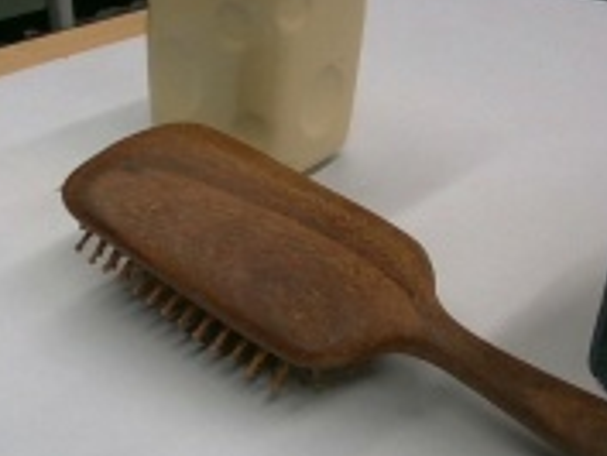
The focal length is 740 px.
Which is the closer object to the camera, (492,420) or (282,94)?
(492,420)

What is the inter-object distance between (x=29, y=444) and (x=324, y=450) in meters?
0.092

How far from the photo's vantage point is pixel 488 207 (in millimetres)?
363

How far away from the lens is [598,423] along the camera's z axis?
21.8 centimetres

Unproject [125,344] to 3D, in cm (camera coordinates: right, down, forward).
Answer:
(-6.5, 4.2, 26.2)

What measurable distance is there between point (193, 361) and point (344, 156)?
173mm

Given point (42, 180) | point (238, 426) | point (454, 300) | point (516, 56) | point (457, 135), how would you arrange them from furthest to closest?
point (516, 56) > point (457, 135) > point (42, 180) > point (454, 300) > point (238, 426)

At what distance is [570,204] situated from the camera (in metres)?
0.373

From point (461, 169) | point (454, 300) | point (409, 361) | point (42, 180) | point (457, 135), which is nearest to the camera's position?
point (409, 361)

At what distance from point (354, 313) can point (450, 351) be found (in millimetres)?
30

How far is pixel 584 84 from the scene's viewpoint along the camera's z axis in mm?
499

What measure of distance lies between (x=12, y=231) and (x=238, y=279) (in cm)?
13.5

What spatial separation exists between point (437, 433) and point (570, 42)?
0.403 meters

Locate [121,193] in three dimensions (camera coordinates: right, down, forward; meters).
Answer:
(-0.065, -0.012, 0.259)

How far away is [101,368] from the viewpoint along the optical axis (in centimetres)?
25.1

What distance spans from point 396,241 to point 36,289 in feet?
0.459

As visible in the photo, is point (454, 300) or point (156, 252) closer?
point (156, 252)

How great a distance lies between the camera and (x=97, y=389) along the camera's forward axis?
24.2cm

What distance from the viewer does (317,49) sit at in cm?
32.9

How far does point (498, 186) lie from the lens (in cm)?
38.0

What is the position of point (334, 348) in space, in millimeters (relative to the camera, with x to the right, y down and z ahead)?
(9, 36, 226)

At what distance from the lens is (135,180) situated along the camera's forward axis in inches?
10.40

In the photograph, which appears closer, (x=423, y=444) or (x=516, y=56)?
(x=423, y=444)
